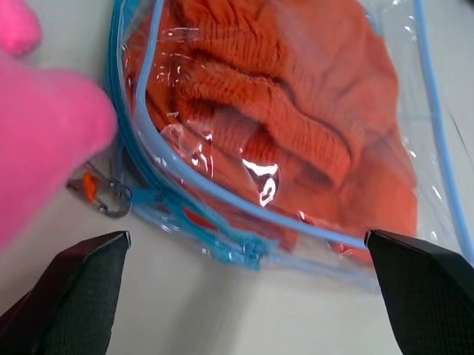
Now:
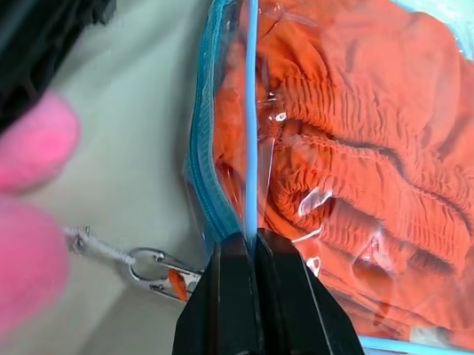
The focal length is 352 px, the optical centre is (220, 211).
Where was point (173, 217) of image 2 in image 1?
hidden
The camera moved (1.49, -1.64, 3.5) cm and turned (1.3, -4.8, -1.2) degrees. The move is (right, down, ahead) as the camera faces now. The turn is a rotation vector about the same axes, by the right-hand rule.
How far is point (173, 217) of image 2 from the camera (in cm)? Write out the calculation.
Same point in image 1: hidden, so can't triangulate
Depth ≈ 12.9 cm
